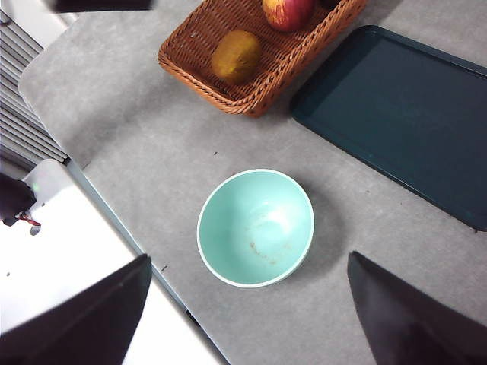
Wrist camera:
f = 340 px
is the fruit near x=236, y=57 over 9 centimeters wide
(yes/no)
No.
Which object, the basket or the black tray, has more distance to the camera? Answer in a sentence.
Of the basket and the black tray, the one sitting further away is the basket.
